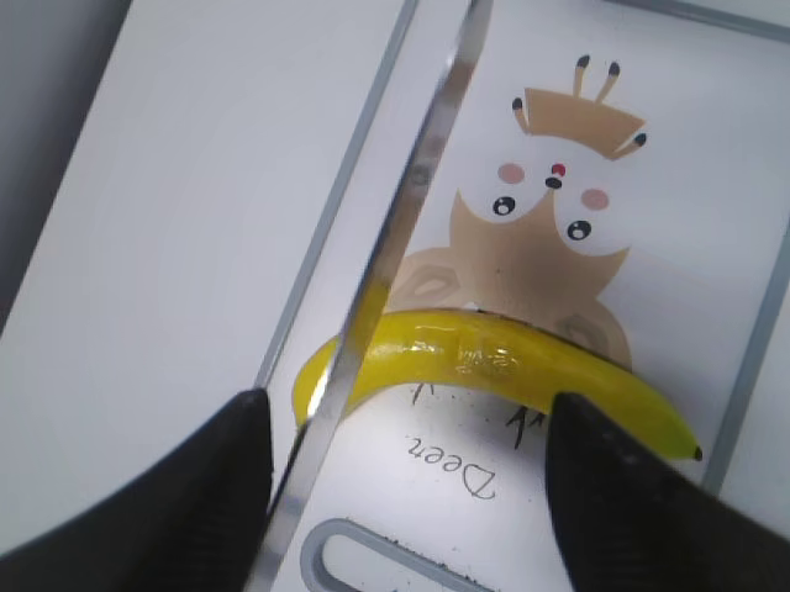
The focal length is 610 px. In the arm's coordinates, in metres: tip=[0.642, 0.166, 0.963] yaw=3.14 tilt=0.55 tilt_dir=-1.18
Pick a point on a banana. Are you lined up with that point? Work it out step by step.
Banana: pixel (493, 364)
Spot straight below the gripper: (488, 398)
Offset right in the image ~ 0.005 m
Offset up in the image ~ 0.017 m
Image right, in the arm's axes = (cos(yaw), sin(yaw)) = (cos(3.14), sin(3.14)) = (-1.000, 0.002)
Image up, in the arm's axes = (-sin(yaw), cos(yaw)) = (-0.002, -1.000)
Move = offset right * image right + offset up * image up = 0.005 * (-1.000, 0.002) + 0.017 * (-0.002, -1.000) = (-0.005, -0.017) m
Goal = tip + move = (0.642, 0.166) + (-0.005, -0.017) = (0.637, 0.149) m
Length of the move = sqrt((-0.005)**2 + (-0.017)**2) = 0.018 m
Lined up (within 0.02 m)? 0.018 < 0.02, so yes
